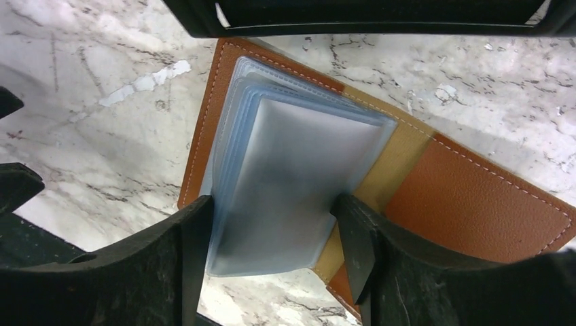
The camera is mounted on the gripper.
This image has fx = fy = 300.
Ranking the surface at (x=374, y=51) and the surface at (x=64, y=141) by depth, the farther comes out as the surface at (x=64, y=141).
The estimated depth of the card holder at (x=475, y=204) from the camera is 0.130 m.
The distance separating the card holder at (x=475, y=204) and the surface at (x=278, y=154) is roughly 0.091 m.
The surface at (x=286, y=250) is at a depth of 0.146 m.
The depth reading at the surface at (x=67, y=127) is 0.176 m.
